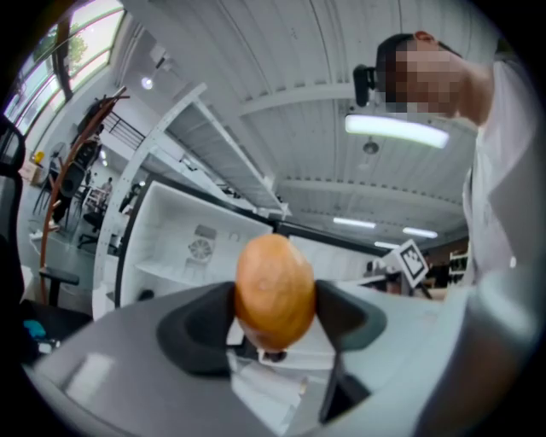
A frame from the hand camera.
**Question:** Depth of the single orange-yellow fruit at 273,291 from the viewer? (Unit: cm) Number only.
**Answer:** 7.1

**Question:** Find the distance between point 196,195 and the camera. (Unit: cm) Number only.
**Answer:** 31.1

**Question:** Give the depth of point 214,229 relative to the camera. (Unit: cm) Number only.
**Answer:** 51.1

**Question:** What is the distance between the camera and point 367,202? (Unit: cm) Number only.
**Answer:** 283.1

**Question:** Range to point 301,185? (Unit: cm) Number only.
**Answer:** 281.7

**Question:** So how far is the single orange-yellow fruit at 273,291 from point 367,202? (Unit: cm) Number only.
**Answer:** 364.9

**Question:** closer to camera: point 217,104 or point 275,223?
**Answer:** point 275,223

